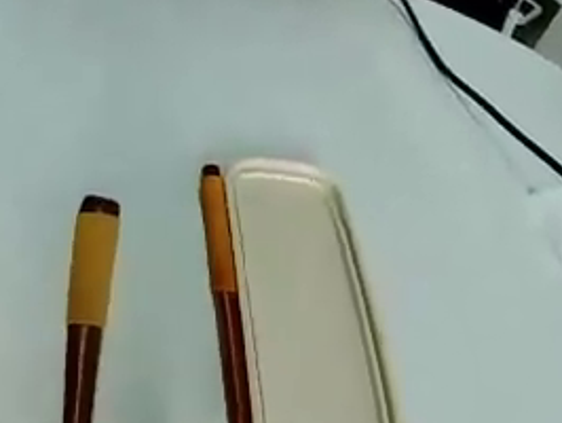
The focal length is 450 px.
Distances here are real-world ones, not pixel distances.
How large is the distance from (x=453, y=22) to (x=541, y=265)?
38.3cm

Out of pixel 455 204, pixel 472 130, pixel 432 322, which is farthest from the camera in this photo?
pixel 472 130

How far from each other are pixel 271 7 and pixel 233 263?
0.250m

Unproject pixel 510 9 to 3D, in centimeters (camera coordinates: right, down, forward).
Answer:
(116.1, -102.0, 184.2)

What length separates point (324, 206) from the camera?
203 millimetres

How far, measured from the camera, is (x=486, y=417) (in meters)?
0.166

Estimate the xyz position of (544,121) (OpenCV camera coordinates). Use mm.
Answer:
(286, -105, 417)

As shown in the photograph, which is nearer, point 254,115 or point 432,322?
point 432,322

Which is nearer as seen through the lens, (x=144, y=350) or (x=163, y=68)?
(x=144, y=350)

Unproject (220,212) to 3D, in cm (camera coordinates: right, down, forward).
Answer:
(-2.4, 0.0, 17.6)

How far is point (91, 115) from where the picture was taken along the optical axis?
19.4 cm

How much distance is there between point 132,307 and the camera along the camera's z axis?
14.3 centimetres

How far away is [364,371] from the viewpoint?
158 mm

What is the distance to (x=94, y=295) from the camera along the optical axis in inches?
5.24

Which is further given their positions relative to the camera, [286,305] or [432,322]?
[432,322]

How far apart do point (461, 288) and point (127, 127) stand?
6.97 inches

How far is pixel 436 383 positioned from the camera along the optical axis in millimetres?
168

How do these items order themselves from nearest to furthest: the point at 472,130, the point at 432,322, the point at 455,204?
the point at 432,322
the point at 455,204
the point at 472,130

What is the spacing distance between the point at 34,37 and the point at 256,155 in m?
0.153

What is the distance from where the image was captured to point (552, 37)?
2.599 m

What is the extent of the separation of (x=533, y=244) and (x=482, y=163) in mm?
66

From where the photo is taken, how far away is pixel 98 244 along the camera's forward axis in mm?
145

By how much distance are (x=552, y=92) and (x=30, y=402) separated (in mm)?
651
